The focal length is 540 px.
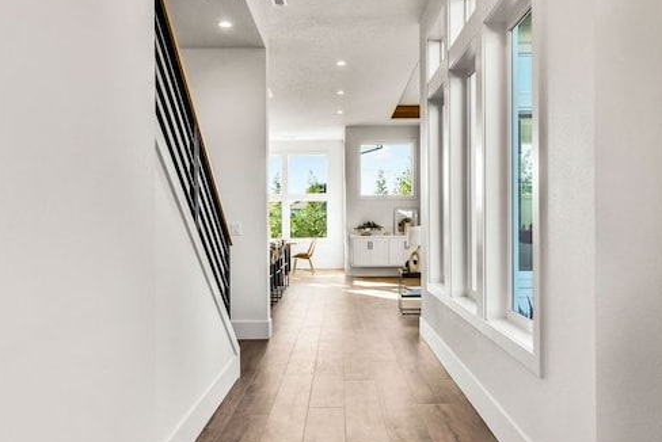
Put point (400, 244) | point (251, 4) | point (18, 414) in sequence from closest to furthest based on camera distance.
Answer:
point (18, 414), point (251, 4), point (400, 244)

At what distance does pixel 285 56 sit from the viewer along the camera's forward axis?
238 inches

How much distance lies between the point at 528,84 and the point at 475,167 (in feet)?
1.98

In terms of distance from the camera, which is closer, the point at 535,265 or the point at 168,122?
the point at 535,265

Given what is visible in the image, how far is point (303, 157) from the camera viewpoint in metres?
12.8

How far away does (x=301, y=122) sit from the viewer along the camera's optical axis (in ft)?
34.0

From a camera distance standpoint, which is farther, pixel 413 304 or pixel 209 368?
pixel 413 304

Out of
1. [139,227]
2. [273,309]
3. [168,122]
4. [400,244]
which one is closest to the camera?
[139,227]

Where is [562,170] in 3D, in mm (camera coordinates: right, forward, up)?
(820, 1876, 180)

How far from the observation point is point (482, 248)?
299 cm

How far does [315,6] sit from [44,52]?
370cm

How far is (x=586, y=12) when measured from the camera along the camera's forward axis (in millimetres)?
1660

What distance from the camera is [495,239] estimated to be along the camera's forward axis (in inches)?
115

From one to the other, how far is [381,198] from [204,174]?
26.0 feet

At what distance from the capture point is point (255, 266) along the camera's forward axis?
17.0 feet

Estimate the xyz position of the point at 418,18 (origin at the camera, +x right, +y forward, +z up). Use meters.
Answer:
(0.81, 4.90, 1.87)

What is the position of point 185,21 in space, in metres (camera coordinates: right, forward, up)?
(-1.18, 4.39, 1.63)

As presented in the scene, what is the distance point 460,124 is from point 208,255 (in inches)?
79.1

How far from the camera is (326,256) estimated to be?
12690 mm

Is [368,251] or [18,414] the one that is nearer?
[18,414]

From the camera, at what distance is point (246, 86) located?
16.9ft

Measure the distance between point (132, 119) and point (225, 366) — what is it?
6.75 feet

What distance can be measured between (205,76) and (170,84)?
259 centimetres
